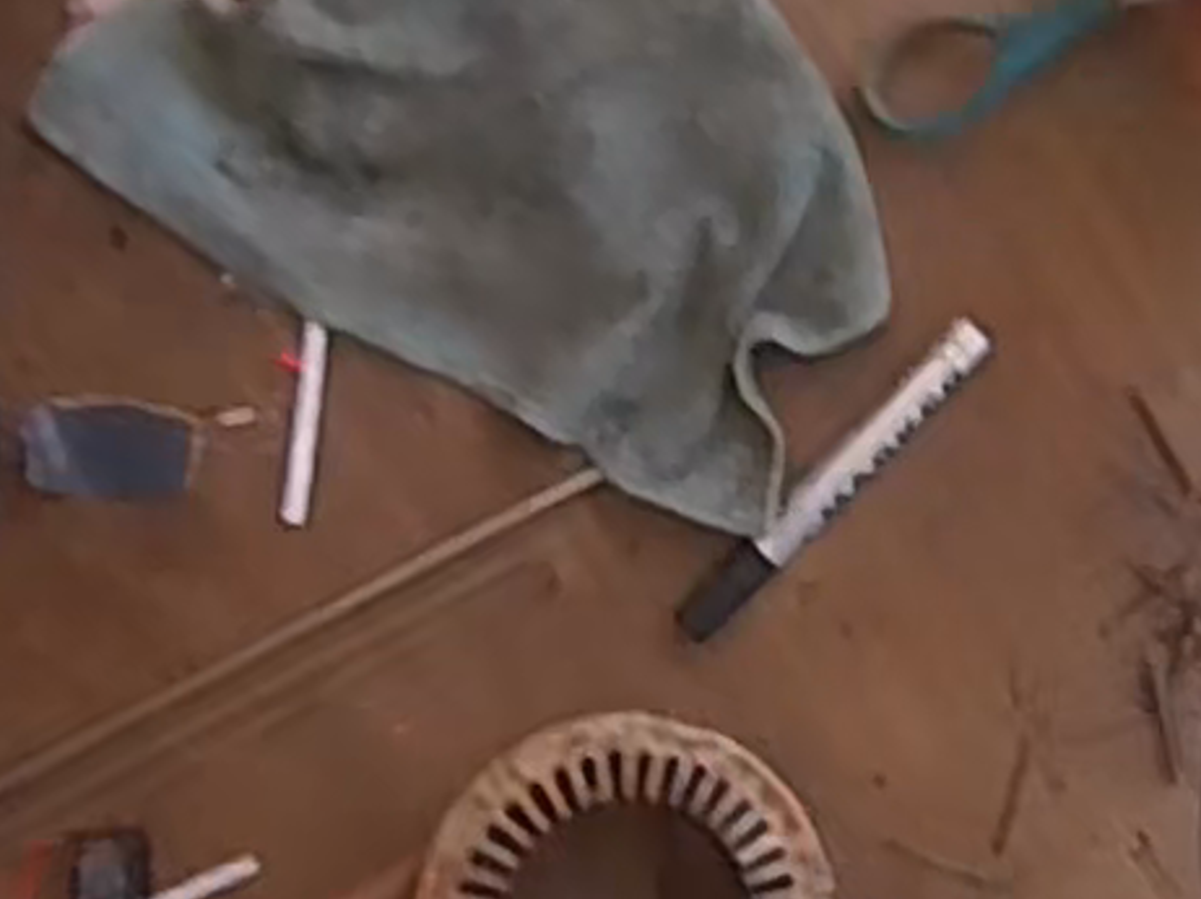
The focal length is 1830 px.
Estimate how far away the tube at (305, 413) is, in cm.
61.1
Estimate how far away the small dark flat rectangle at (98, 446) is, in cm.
61.5
